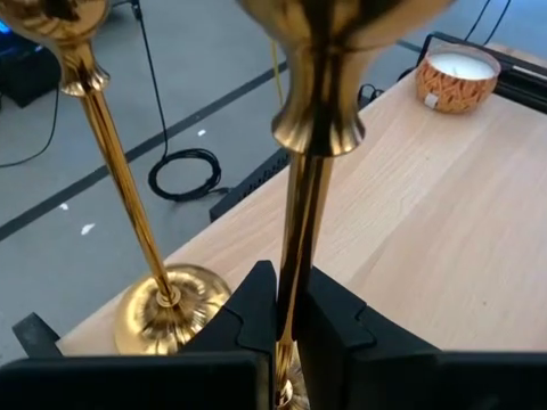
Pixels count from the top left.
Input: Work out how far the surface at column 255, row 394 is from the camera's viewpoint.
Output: about 0.037 m
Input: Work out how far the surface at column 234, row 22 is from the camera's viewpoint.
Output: about 2.598 m
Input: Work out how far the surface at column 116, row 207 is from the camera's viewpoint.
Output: about 1.490 m
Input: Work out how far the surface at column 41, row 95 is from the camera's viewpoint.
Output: about 1.974 m
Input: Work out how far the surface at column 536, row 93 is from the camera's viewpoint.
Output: about 0.606 m
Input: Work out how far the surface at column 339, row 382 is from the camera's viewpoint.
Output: about 0.063 m
